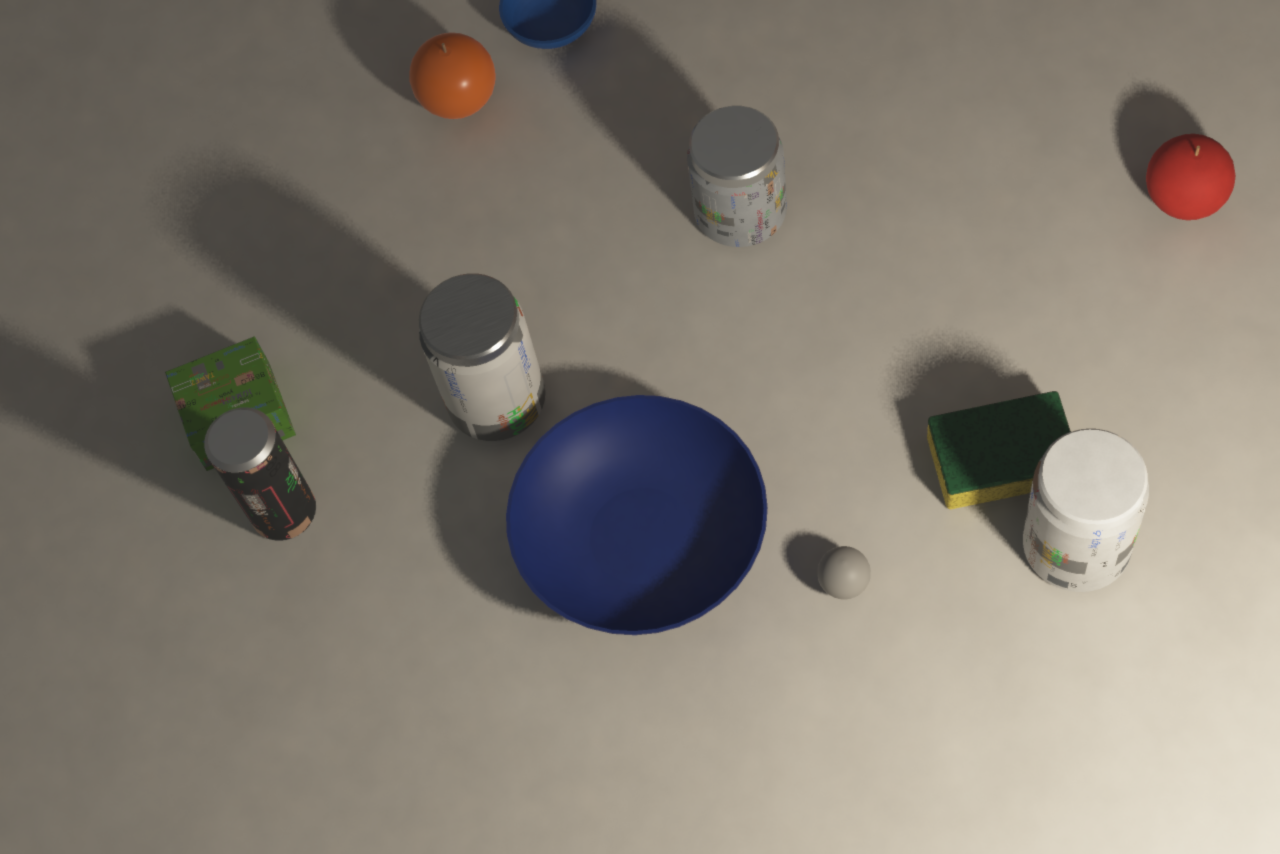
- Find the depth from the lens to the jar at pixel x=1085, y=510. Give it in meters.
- Roughly 1.39 meters.
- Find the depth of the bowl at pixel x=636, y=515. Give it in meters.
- Roughly 1.55 meters.
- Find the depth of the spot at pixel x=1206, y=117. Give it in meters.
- Roughly 1.67 meters.
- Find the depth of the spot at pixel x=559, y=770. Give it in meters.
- Roughly 1.47 meters.
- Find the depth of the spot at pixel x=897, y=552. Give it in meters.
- Roughly 1.52 meters.
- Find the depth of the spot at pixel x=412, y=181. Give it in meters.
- Roughly 1.72 meters.
